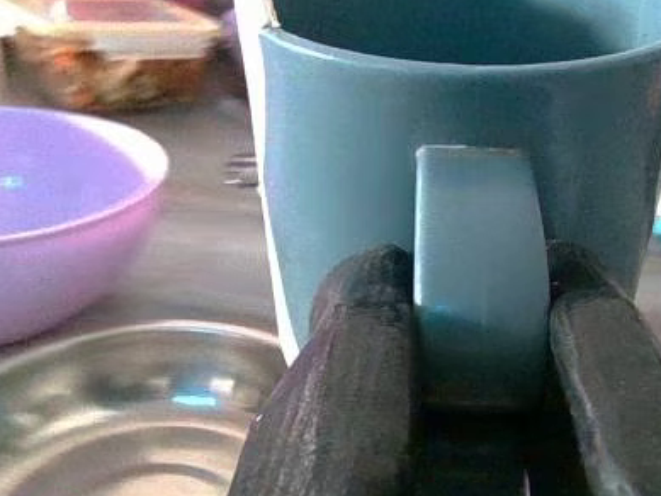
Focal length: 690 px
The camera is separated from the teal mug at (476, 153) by 8.4 centimeters.
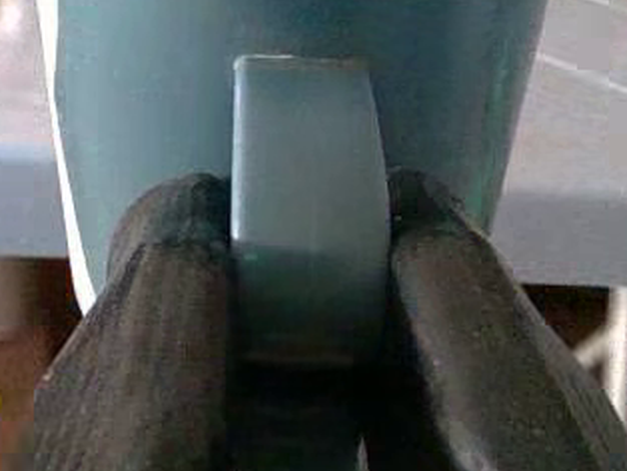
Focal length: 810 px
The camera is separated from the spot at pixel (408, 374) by 6.9 centimeters.
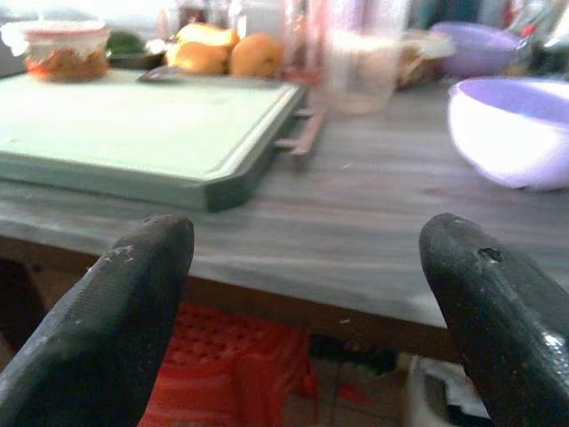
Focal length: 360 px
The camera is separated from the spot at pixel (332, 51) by 41.3 centimeters.
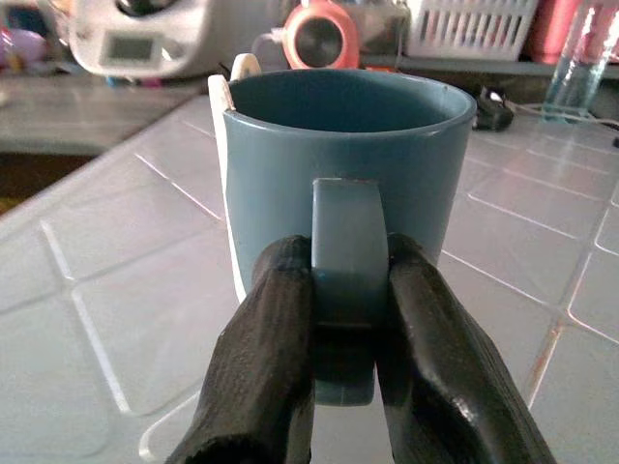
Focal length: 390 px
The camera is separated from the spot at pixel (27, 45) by 89.5 centimeters.
